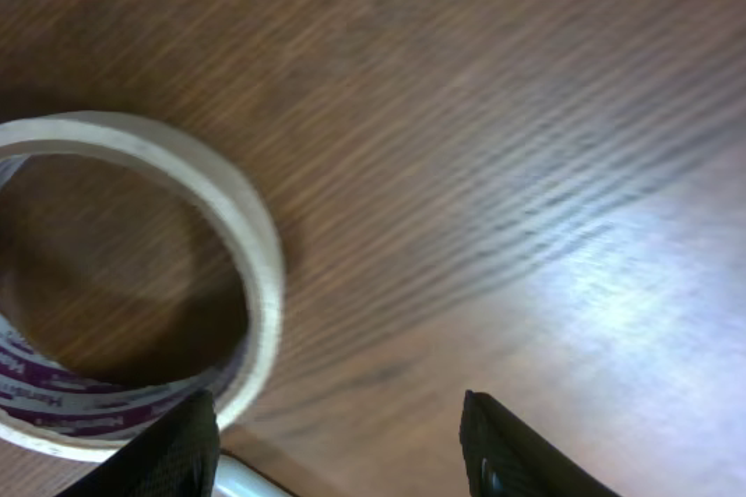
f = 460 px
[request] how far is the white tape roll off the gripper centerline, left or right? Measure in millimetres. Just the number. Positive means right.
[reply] -76
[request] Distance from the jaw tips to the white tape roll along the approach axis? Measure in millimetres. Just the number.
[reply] 22
